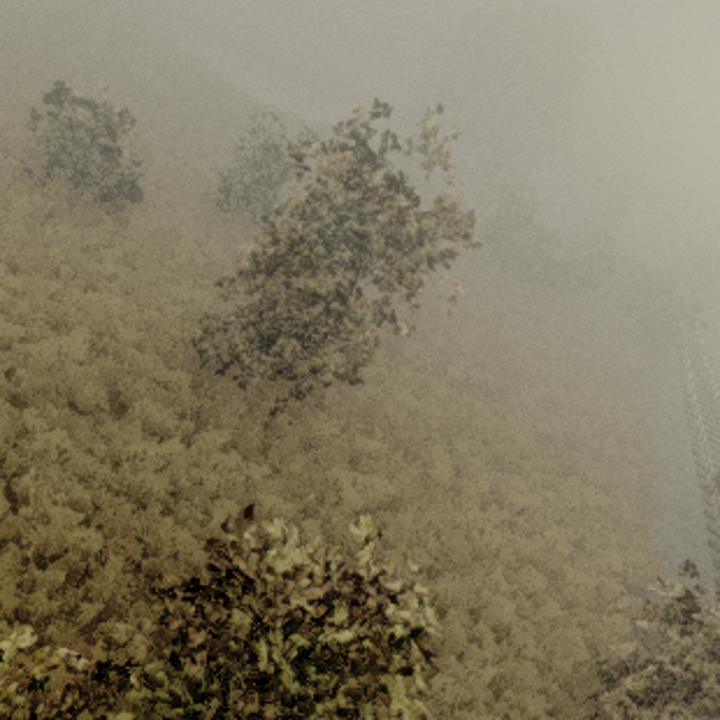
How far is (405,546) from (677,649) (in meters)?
4.97

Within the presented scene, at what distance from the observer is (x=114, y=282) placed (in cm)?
1744

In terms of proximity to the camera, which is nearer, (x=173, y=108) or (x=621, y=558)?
(x=621, y=558)

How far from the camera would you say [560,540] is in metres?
16.0

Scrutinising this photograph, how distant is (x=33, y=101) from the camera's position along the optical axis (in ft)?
84.4

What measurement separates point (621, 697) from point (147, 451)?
8.13 metres

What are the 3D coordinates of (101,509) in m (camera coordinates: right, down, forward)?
(-3.85, 2.22, 11.44)

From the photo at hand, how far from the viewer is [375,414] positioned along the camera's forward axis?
696 inches

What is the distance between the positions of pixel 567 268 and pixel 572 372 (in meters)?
14.6

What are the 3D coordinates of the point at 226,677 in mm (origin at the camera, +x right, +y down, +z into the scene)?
(-1365, 3270, 7922)

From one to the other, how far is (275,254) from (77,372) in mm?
4141

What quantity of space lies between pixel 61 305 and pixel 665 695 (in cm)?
1271

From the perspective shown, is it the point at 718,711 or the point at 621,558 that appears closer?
the point at 718,711

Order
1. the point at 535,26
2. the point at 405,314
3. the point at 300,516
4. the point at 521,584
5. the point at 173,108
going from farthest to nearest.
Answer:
the point at 535,26 > the point at 173,108 > the point at 405,314 > the point at 521,584 > the point at 300,516

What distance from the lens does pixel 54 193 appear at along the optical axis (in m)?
19.4

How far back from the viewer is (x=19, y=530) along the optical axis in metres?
10.1

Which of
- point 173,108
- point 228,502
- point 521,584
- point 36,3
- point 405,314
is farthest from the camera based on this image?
point 36,3

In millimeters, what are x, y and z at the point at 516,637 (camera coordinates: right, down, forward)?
(2656, 4634, 12539)

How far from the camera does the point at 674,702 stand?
10729 mm

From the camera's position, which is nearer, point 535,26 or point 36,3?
point 36,3
